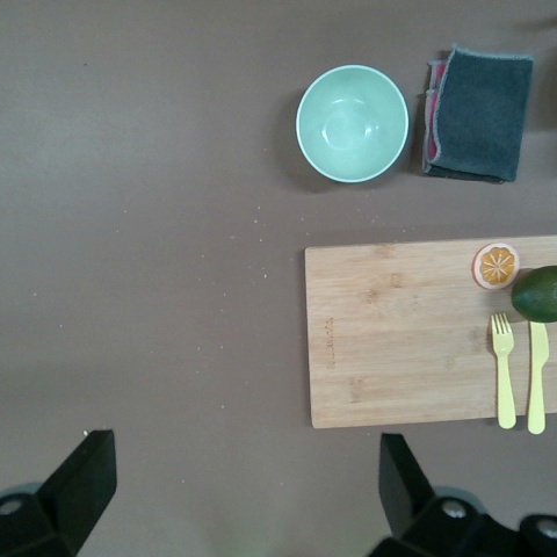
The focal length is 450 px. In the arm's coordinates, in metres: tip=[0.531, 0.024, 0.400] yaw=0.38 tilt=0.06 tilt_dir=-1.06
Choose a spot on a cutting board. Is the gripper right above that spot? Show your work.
Cutting board: pixel (418, 337)
Going straight down, the gripper lands at: (266, 273)
Gap right in the image ≈ 0.188 m
Gap up in the image ≈ -0.083 m
Image right, in the arm's axes = (cos(yaw), sin(yaw)) = (cos(0.38), sin(0.38)) = (0.929, 0.371)
Image up, in the arm's axes = (-sin(yaw), cos(yaw)) = (-0.371, 0.929)
Move = gap right × image right + gap up × image up = 0.188 × (0.929, 0.371) + (-0.083) × (-0.371, 0.929) = (0.205, -0.007) m
Target = tip + move = (0.531, 0.024) + (0.205, -0.007) = (0.736, 0.017) m
Distance to move = √(0.205² + (-0.007)²) = 0.205 m
Lined up (within 0.02 m)? 0.205 ≥ 0.02, so no
